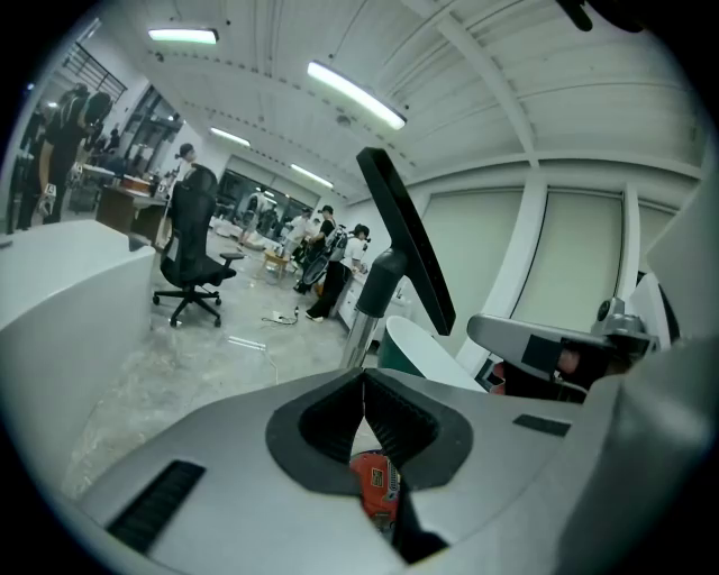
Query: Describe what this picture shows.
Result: A fisheye view over a grey gripper shows a bright workspace with a shiny floor, a black office chair, a dark panel on a metal post, and people standing in the background.
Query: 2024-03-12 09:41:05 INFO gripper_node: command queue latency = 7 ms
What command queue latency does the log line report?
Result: 7 ms
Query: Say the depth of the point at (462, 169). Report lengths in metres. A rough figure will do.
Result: 1.9
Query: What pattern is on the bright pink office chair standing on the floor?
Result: The office chair is plain black, not pink.
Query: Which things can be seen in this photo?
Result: A gripper, a red item between its jaws, a black office chair, a dark flat panel on a stand, several people, desks, window blinds and ceiling lights are in view.
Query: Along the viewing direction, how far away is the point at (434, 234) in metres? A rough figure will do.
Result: 2.4
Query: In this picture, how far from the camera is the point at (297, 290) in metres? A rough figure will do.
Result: 3.0
